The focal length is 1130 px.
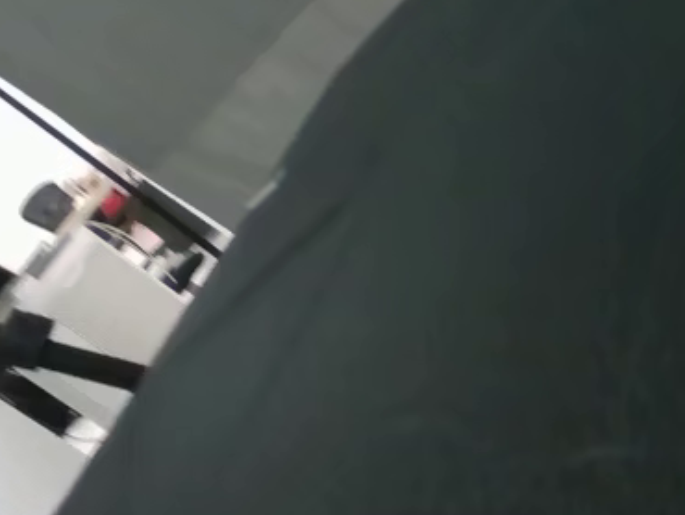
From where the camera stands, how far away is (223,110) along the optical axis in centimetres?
232.5

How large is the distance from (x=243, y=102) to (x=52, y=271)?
66.6 cm

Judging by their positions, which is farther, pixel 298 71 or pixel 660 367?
pixel 298 71

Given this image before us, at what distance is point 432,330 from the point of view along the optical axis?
0.33 metres

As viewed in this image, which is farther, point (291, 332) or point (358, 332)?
point (291, 332)

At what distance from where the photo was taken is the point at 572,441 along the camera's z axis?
0.719 feet

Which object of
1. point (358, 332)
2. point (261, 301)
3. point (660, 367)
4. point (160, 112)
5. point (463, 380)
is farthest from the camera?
point (160, 112)

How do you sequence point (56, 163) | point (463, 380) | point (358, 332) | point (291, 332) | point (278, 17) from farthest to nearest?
point (56, 163)
point (278, 17)
point (291, 332)
point (358, 332)
point (463, 380)

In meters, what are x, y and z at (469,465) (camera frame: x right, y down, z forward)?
(0.028, 0.046, 0.249)

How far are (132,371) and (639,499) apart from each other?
23.02 inches

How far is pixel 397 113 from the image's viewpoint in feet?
1.92

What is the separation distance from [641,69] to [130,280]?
2443mm

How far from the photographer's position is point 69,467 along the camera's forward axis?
239.8 centimetres

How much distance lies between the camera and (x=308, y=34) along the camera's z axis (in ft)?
6.77

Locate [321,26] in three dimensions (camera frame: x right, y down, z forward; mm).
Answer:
(-38, -413, 2038)

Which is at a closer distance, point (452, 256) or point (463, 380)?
point (463, 380)

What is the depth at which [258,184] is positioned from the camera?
2511mm

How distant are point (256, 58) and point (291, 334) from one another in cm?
175.0

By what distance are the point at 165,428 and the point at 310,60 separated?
1640 mm

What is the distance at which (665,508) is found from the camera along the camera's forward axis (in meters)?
0.18

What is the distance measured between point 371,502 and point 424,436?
22 mm

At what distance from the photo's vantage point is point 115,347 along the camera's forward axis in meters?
2.58

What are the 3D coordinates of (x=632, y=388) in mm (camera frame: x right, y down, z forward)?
(55, 25, 214)
